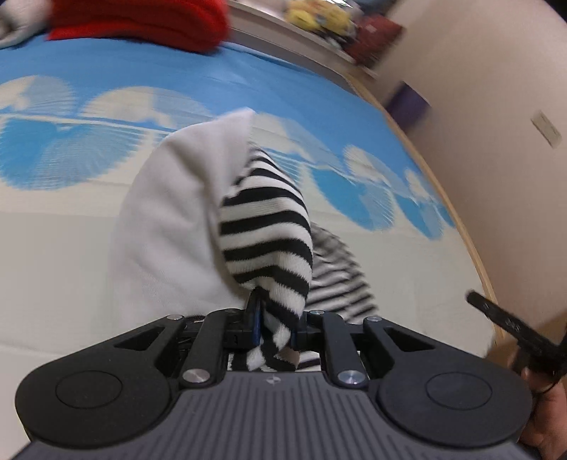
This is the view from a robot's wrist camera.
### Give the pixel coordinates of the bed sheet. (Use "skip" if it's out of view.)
(53, 255)

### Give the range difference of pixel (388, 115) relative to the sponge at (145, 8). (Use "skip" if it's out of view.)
skip

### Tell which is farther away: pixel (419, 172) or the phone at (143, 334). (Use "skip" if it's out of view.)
skip

